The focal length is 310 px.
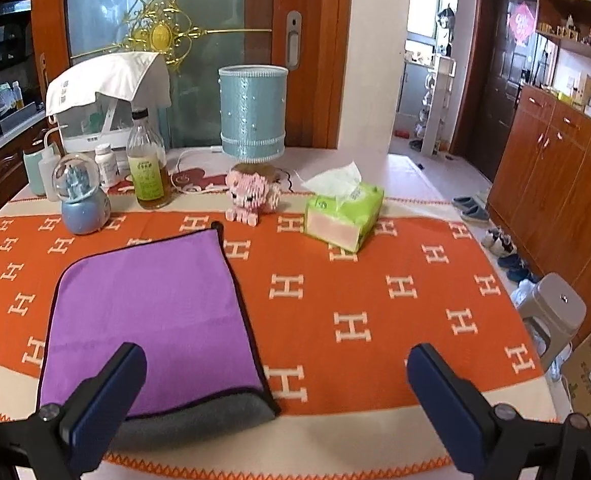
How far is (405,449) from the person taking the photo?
0.262m

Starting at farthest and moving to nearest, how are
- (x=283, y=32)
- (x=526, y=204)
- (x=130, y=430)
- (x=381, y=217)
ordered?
(x=526, y=204)
(x=283, y=32)
(x=381, y=217)
(x=130, y=430)

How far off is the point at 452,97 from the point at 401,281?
3098mm

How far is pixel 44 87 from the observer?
0.662 m

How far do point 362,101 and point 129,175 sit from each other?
0.642 meters

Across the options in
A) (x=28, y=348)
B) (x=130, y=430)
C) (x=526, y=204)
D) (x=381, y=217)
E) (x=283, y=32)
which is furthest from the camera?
(x=526, y=204)

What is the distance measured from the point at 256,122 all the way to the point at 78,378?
1.685 ft

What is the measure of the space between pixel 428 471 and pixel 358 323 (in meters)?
0.213

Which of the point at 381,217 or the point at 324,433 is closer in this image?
the point at 324,433

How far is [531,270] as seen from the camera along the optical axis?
1.573 meters

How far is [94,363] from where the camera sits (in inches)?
11.91

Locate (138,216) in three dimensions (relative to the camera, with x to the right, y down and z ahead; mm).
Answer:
(-304, -48, 549)

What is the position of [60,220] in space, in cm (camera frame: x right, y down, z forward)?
(-50.4, -4.9, 52.9)

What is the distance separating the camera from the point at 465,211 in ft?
6.653

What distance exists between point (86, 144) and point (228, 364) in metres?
0.665

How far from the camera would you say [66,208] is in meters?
0.458

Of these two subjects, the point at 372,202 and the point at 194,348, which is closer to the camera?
the point at 194,348

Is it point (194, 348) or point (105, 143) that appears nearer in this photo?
point (194, 348)

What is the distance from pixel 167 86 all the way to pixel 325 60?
0.422 metres

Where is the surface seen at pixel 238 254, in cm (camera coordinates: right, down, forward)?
(-9.0, 2.3, 48.4)

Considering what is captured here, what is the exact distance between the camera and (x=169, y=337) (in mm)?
350

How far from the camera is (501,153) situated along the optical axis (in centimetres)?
239.0

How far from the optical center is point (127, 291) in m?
0.398
